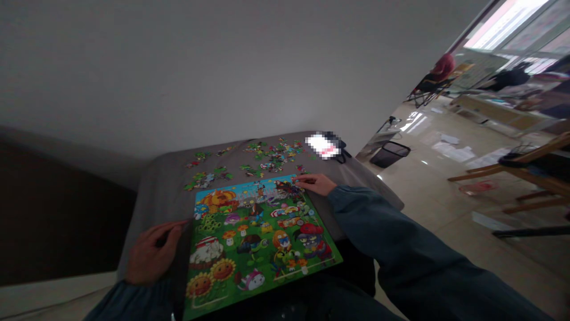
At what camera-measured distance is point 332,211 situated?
0.375m

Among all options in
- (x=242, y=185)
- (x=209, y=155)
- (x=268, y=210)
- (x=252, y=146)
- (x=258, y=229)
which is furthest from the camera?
(x=252, y=146)

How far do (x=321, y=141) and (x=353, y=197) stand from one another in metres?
0.361

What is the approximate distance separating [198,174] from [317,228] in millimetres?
404

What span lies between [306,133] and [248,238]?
52.7cm

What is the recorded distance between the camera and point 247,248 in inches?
12.21

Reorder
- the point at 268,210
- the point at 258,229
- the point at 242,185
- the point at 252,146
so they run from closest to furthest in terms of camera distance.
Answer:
the point at 258,229 < the point at 268,210 < the point at 242,185 < the point at 252,146

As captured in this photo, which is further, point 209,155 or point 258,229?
point 209,155

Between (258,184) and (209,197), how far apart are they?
142mm

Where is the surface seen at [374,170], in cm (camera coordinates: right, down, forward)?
(91.2, 13.5, 152.2)

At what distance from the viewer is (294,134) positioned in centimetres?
63.1

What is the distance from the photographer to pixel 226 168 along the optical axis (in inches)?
18.70

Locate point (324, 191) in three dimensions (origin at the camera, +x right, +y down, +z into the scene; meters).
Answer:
(0.096, 0.107, 0.383)

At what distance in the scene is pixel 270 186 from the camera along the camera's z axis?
437 millimetres

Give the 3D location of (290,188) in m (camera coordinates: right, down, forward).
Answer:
(0.003, 0.110, 0.435)

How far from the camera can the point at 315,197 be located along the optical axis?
0.414m

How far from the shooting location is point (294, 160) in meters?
0.528

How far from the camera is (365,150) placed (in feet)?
6.911

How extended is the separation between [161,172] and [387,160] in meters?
1.714

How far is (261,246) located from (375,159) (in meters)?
1.667

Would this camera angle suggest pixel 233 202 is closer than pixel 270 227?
No

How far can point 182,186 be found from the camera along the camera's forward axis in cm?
41.9

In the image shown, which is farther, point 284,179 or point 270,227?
point 284,179
